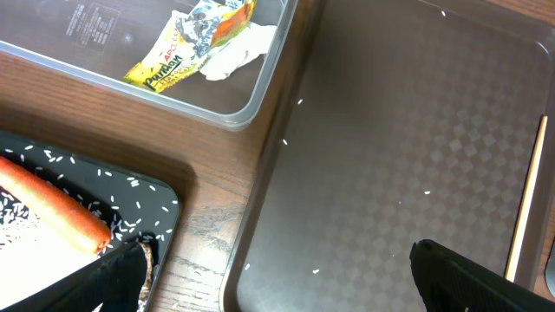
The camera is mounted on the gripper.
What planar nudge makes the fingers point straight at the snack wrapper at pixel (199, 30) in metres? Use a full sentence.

The in-plane displacement between the gripper axis and the snack wrapper at pixel (199, 30) amounts to 0.073m left and 0.063m up.

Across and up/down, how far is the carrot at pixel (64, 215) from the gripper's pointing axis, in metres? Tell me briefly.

The gripper should go 0.188m left and 0.081m down.

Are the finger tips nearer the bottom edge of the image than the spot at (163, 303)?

No.

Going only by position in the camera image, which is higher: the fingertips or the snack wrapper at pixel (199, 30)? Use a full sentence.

In the camera image, the snack wrapper at pixel (199, 30) appears higher than the fingertips.

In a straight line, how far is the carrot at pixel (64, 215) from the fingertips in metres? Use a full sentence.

From the fingertips, the distance to the carrot at pixel (64, 215) comes to 0.240m.

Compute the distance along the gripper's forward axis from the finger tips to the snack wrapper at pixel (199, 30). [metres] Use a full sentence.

Depth-wise, along the approach, the snack wrapper at pixel (199, 30) lies in front of the fingers by 0.210m.

